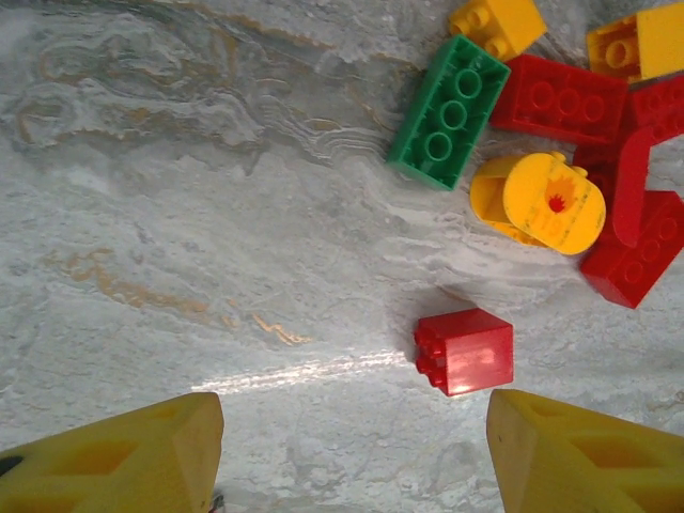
What's the distance from my viewpoint to the point at <186, 233>? Answer in a sentence.
Its depth is about 194 millimeters.

Hey, which is nearer the camera, the point at <493, 257> or the point at <165, 135>? Answer in a sentence.
The point at <165, 135> is the nearer one.

How far back from the lens is the point at <277, 482>? Tell me briefly.
Approximately 228 millimeters.

Please identify which of the point at <573, 369> and the point at <195, 37> is nearest the camera. Answer in a sentence.
The point at <195, 37> is nearer the lens.

i need the depth for the point at <319, 421>
Tell me briefly.
228 millimeters or so.

How far apart are the point at <493, 257> and the point at <165, 135> in real space, point to point? Tell me briefly.
Approximately 180 millimeters.

